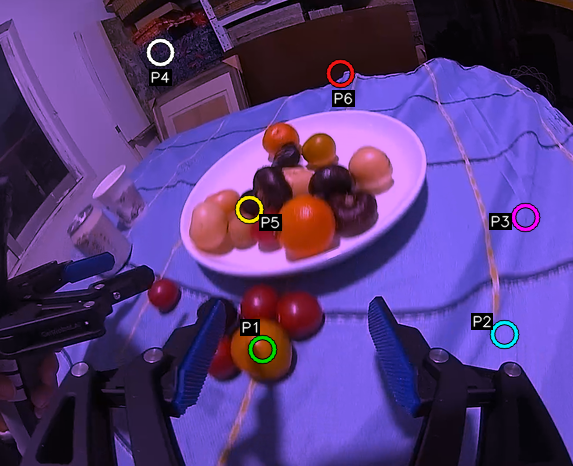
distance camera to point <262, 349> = 148 millimeters
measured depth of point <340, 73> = 1065 millimeters
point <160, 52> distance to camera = 1241 millimeters
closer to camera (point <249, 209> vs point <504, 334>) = point <504, 334>
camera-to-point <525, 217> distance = 145 millimeters
